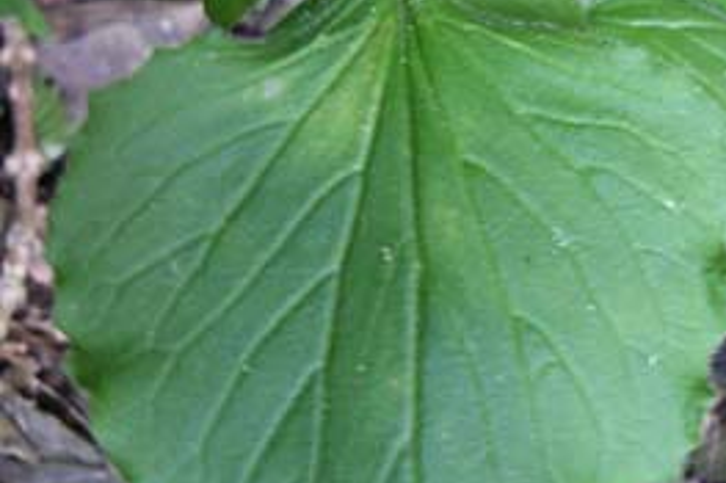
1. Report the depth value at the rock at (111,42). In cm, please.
Around 65.8 cm.
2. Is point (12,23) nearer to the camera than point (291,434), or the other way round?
Point (291,434).
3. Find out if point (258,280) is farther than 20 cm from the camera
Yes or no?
Yes.
